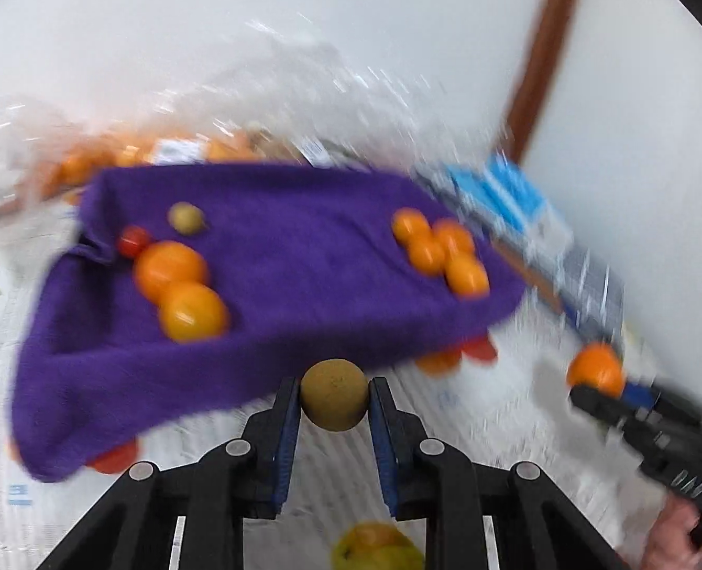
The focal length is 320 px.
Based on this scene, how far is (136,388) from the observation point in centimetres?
10.5

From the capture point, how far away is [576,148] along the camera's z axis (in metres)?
0.508

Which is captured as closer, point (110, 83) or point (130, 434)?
point (130, 434)

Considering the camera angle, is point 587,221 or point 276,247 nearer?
point 276,247

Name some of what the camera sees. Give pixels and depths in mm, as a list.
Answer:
- purple towel (286, 265): 226 mm
- small yellow-green round fruit (333, 402): 105 mm

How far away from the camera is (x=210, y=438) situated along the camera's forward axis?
0.410 ft

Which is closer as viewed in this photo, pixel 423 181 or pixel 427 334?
pixel 427 334

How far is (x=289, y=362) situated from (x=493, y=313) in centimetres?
16.2

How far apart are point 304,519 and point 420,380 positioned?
0.359 feet

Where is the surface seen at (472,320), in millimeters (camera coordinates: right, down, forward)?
(85, 24, 212)

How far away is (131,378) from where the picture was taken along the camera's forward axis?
102mm

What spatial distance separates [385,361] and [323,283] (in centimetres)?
7.3

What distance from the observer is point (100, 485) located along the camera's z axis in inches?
3.35

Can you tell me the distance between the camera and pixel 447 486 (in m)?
0.061

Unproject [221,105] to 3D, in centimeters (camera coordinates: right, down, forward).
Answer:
(-15.5, -22.6, 33.0)

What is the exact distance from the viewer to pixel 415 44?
41.9 cm

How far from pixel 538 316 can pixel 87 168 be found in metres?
0.506

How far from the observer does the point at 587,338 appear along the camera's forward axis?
26.9cm
